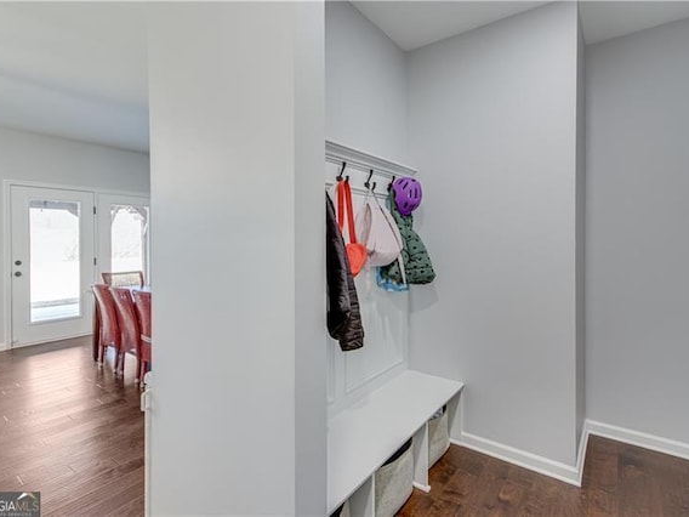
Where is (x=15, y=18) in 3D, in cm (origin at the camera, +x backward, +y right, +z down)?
(-225, -198, -144)

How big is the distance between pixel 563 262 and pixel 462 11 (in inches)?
60.8

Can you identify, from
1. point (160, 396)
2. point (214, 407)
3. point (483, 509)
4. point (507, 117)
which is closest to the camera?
point (214, 407)

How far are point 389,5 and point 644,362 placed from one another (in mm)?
2675

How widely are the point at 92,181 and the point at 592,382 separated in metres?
6.21

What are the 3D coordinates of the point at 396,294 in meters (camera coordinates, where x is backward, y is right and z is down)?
(-2.48, 0.35, 0.24)

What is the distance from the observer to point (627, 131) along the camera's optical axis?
231 centimetres

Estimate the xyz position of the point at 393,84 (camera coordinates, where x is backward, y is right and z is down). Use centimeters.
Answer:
(-241, 33, -115)

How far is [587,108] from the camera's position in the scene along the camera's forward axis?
95.3 inches

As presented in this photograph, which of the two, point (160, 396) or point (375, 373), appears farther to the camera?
point (375, 373)

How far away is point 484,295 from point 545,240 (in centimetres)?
48

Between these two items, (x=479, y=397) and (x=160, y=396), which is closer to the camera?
(x=160, y=396)

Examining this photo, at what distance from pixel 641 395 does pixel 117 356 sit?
14.6 ft

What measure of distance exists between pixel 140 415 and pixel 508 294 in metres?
2.77

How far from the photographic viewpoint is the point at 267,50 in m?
0.99

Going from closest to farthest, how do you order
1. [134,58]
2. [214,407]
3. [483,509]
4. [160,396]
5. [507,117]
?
[214,407] → [160,396] → [483,509] → [507,117] → [134,58]

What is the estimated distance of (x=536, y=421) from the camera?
2072 mm

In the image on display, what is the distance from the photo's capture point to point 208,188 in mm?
1185

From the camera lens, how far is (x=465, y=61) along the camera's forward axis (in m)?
2.29

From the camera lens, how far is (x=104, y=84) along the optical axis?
3.18 m

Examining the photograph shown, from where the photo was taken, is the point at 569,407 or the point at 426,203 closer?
the point at 569,407

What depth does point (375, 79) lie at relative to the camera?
7.31 feet

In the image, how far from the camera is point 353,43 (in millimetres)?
2048
